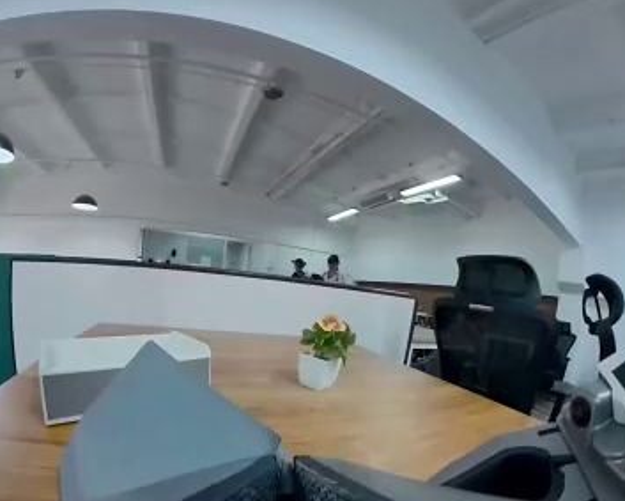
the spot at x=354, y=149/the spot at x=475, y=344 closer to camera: the spot at x=475, y=344
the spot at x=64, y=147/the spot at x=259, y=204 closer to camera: the spot at x=64, y=147
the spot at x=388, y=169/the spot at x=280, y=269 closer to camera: the spot at x=388, y=169
